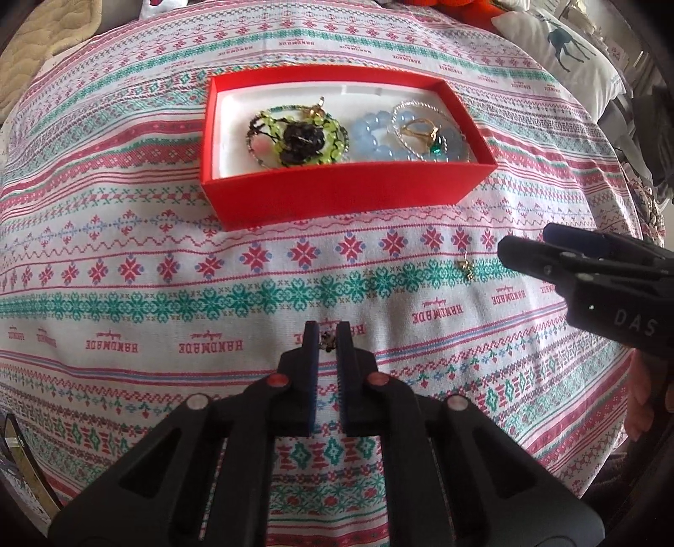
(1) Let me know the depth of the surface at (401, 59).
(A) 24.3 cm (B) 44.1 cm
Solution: A
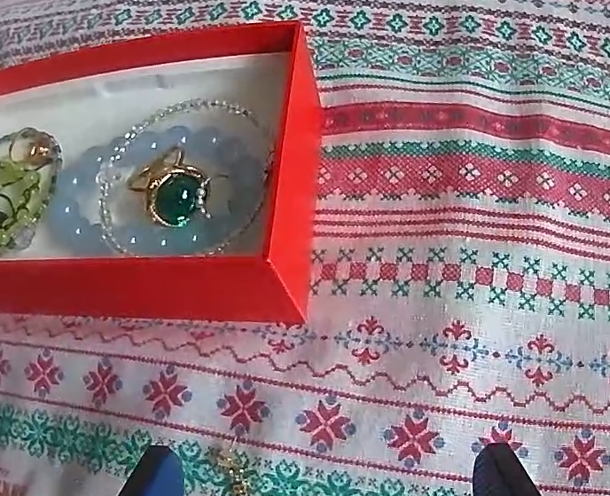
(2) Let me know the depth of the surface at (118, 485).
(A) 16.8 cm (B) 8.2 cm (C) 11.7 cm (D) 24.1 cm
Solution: A
